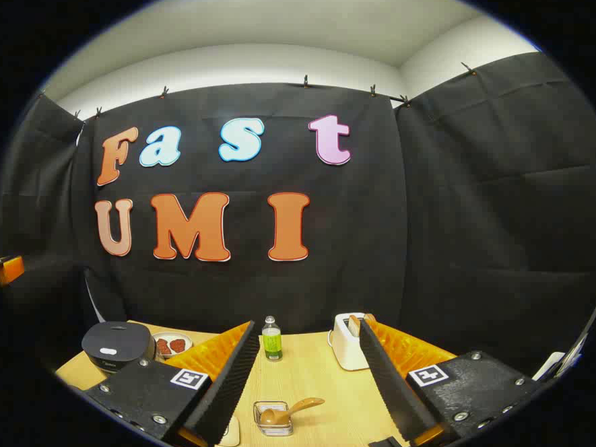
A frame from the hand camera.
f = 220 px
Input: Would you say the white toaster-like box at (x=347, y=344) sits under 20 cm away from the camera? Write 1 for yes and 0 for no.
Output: 0
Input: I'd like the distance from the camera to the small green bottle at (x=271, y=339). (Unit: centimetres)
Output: approximately 62.2 cm
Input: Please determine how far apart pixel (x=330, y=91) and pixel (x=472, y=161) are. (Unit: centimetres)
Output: approximately 78.1 cm
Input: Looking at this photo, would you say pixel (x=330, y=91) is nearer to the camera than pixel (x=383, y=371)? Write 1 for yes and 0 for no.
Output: 0
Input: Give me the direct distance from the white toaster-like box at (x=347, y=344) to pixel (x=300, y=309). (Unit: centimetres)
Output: approximately 39.1 cm
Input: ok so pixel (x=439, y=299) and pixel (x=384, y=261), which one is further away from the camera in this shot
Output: pixel (x=384, y=261)
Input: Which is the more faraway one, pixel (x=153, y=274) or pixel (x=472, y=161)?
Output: pixel (x=153, y=274)
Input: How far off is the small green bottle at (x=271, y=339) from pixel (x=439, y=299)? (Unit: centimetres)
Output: approximately 71.1 cm
